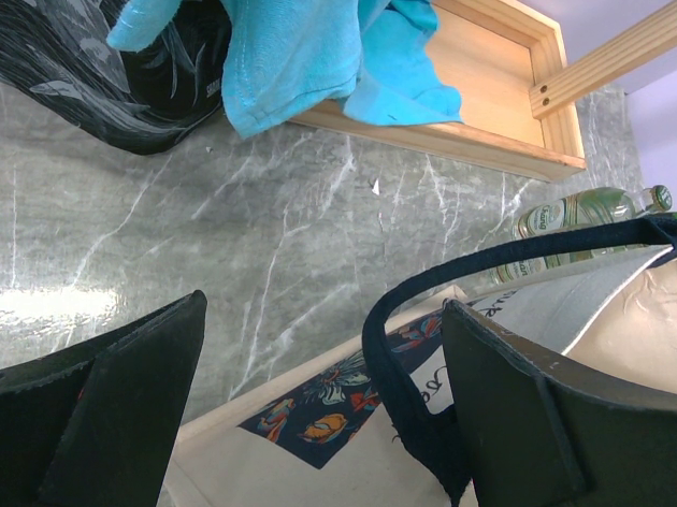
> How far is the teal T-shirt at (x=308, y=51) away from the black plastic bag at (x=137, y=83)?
Roughly 9.6 centimetres in a straight line.
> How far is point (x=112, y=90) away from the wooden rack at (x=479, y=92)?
Roughly 48.5 centimetres in a straight line.
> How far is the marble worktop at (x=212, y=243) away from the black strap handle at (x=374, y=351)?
Roughly 19.1 centimetres in a straight line.
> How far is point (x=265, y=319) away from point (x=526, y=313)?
Roughly 22.7 centimetres in a straight line.
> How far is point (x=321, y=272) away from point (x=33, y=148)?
Roughly 25.0 centimetres in a straight line.
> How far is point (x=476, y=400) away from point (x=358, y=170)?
Roughly 36.4 centimetres in a straight line.
